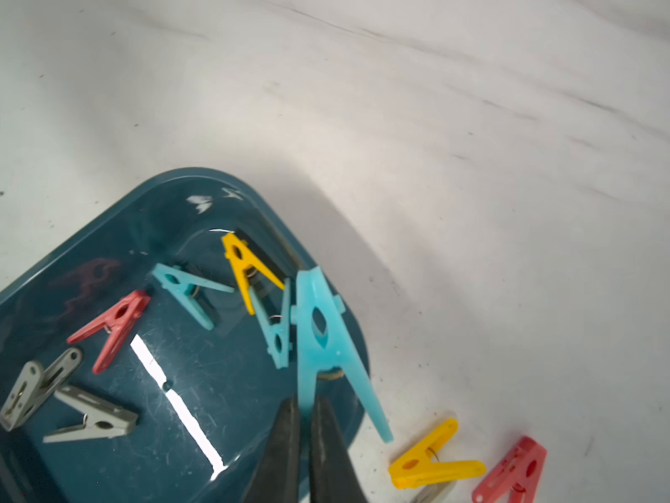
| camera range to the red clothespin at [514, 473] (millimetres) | 193 |
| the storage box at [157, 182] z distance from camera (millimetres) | 145 |
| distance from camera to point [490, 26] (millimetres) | 262 |
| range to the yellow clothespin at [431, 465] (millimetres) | 191 |
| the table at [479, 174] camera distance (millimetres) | 236 |
